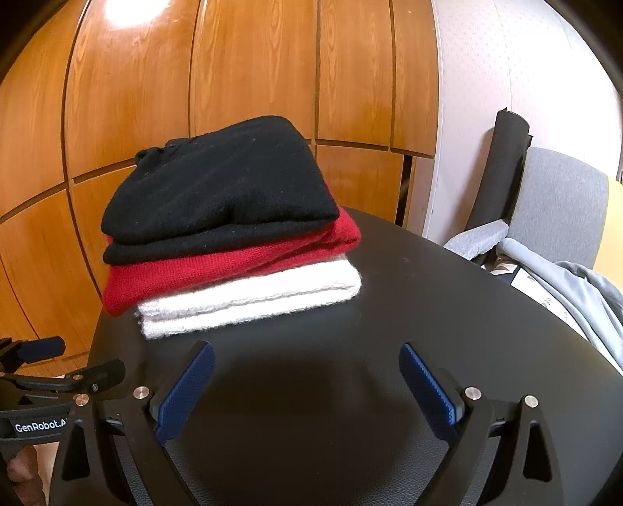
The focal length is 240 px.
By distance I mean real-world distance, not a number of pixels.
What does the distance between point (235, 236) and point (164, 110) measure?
56.4 centimetres

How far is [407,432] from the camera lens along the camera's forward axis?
122 millimetres

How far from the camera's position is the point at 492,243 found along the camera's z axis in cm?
51.4

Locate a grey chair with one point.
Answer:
(557, 206)

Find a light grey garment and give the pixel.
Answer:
(576,288)

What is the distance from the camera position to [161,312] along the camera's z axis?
181mm

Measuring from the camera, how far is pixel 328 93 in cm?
63.4

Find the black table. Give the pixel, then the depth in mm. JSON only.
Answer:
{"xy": [389, 350], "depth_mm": 189}

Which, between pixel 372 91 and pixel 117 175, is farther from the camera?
pixel 372 91

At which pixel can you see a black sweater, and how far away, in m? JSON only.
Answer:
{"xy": [221, 194], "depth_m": 0.184}

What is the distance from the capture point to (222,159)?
0.201m

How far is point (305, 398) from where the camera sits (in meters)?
0.151

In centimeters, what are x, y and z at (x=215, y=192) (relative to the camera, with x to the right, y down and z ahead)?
(-7.5, -6.7, 18.5)

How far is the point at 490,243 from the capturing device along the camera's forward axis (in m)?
0.504

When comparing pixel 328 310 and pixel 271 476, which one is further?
pixel 328 310

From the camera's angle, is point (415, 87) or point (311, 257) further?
point (415, 87)

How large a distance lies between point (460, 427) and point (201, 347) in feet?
0.356

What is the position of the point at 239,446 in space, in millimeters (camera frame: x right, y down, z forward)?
(-41, 109, 117)

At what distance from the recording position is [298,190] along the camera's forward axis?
19.6cm

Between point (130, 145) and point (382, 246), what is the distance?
2.140 ft

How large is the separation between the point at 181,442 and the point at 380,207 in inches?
39.09
